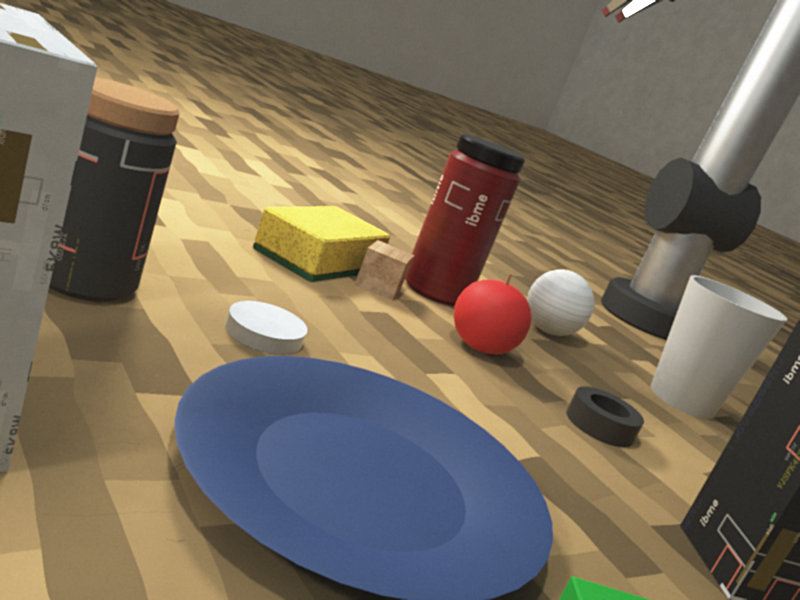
closer to camera: the ball located at (x=560, y=302) or the jar located at (x=115, y=192)? Answer in a sentence. Answer: Weighing the ball located at (x=560, y=302) against the jar located at (x=115, y=192) for camera distance, the nearer is the jar.
Please report the distance between the lens and the cube located at (x=384, y=270). Answer in meters. Answer in a sentence. Answer: The cube located at (x=384, y=270) sits 0.667 m from the camera.
Where along the depth axis is the spot at (x=680, y=364), counting from the camera? Answer in meters. Answer in a sentence. Answer: Measured from the camera, the spot at (x=680, y=364) is 0.670 m away.
Range to the sponge located at (x=316, y=241)? Answer in meters. Answer in a sentence. Answer: From the look of it, the sponge located at (x=316, y=241) is 0.632 m from the camera.
Tell me how far into the scene the spot at (x=125, y=67) sits, measured from the camera. Answer in meters. Answer in a sentence. Answer: The spot at (x=125, y=67) sits 1.316 m from the camera.
What depth would a depth sensor at the camera report for the spot at (x=271, y=193)? Answer in meters. Answer in a sentence. Answer: The range from the camera to the spot at (x=271, y=193) is 0.872 m.
Say which is more distant from the camera: the spot at (x=324, y=1) or the spot at (x=36, y=37). Answer in a sentence. Answer: In this photo, of the spot at (x=324, y=1) and the spot at (x=36, y=37), the more distant one is the spot at (x=324, y=1).
